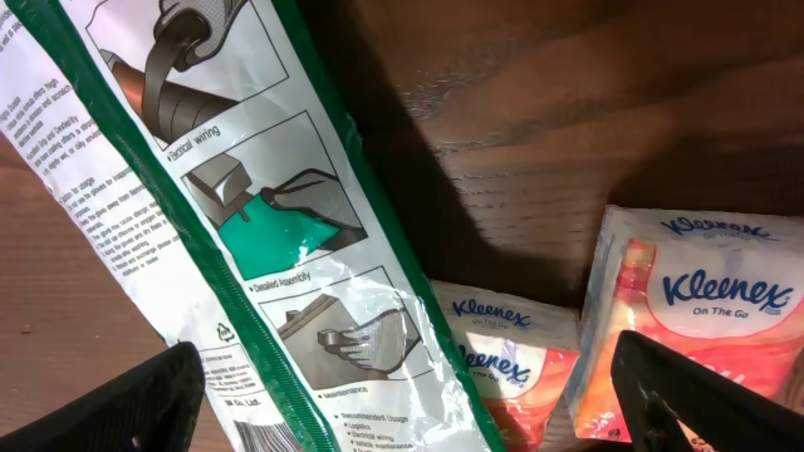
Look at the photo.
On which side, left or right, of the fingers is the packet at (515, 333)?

Right.

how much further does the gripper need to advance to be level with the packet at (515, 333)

3 centimeters.

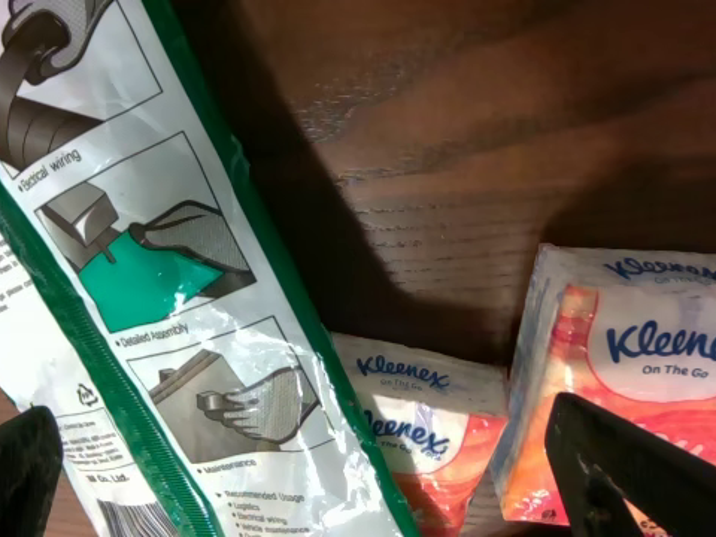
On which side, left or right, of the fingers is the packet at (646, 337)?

Right.

